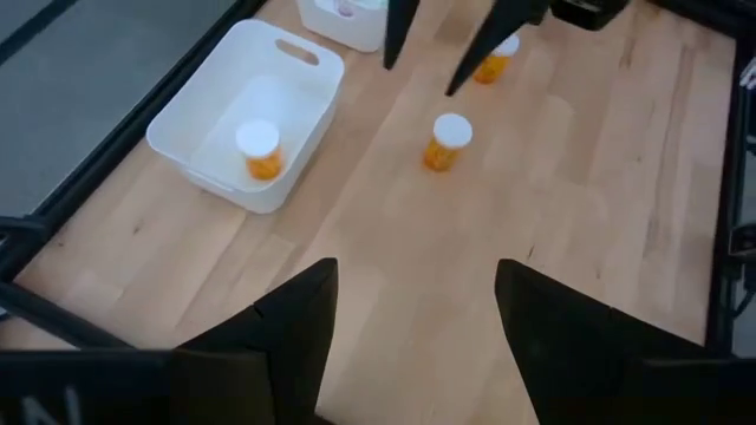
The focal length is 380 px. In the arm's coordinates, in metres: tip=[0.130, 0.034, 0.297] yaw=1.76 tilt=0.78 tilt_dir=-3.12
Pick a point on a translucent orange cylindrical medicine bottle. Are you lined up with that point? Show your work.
Translucent orange cylindrical medicine bottle: pixel (453, 129)
Where the gripper would land if it went straight down: (343, 358)
Offset right in the image ≈ 0.111 m
Offset up in the image ≈ 0.243 m
Image right, in the arm's axes = (cos(yaw), sin(yaw)) = (cos(1.76), sin(1.76)) = (-0.188, 0.982)
Image up, in the arm's axes = (-sin(yaw), cos(yaw)) = (-0.982, -0.188)
Move = offset right * image right + offset up * image up = 0.111 * (-0.188, 0.982) + 0.243 * (-0.982, -0.188) = (-0.259, 0.063) m
Target = tip + move = (0.130, 0.034) + (-0.259, 0.063) = (-0.129, 0.097) m
Distance to move = sqrt((-0.259)^2 + 0.063^2) = 0.267 m
Lined up (within 0.02 m)? 0.267 >= 0.02, so no
